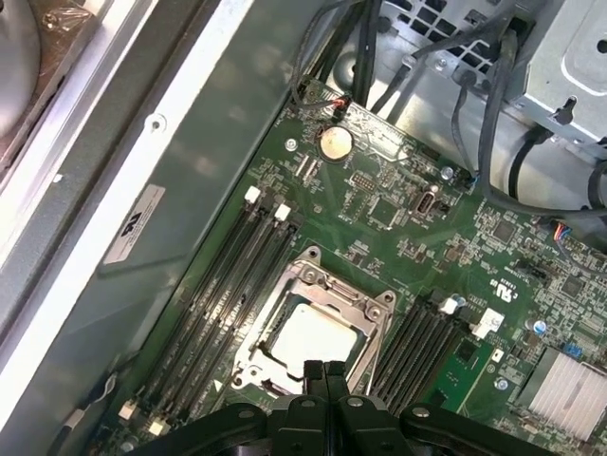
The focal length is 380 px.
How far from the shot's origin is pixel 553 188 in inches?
10.08

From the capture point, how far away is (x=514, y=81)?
6.55 inches

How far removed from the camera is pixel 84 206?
8.7cm

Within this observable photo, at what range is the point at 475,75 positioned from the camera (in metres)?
0.250

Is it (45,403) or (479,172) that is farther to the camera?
(479,172)

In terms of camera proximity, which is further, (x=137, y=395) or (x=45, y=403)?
(x=137, y=395)

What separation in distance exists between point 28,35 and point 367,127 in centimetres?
22.2

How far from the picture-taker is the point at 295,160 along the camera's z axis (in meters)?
0.237

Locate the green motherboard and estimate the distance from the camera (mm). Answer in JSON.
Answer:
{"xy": [398, 218], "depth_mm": 240}

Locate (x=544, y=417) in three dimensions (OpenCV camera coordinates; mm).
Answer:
(153, 116, 233)

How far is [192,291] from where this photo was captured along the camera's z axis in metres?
0.236

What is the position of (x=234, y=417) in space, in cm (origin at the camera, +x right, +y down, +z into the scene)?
(-1.9, 5.2, 10.5)

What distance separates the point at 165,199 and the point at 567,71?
0.174m

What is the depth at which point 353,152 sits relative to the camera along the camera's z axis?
238 mm

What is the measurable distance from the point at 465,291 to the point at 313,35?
18.3 cm

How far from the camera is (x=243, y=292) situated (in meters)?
0.236

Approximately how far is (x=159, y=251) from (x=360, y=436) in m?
0.117

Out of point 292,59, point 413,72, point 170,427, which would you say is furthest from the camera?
point 413,72
